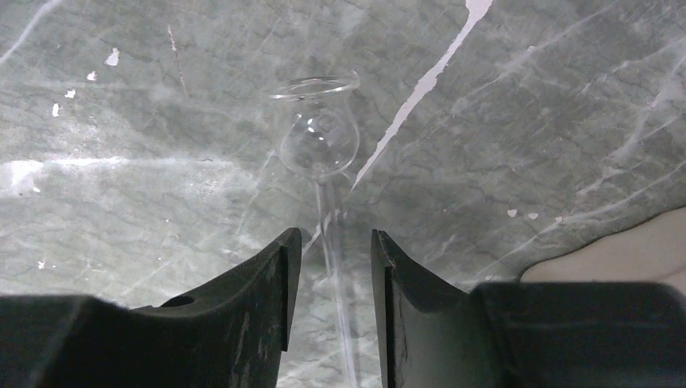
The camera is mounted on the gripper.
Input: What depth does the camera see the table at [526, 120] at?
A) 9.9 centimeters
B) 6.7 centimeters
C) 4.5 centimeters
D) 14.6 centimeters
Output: D
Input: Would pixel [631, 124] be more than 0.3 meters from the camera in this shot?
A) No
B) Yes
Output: A
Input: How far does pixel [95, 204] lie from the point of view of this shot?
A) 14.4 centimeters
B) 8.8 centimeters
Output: A
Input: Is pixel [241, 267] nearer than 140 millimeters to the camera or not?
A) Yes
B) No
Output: A
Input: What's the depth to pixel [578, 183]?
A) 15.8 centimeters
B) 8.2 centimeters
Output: A
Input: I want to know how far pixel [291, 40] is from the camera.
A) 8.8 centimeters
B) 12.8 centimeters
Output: B
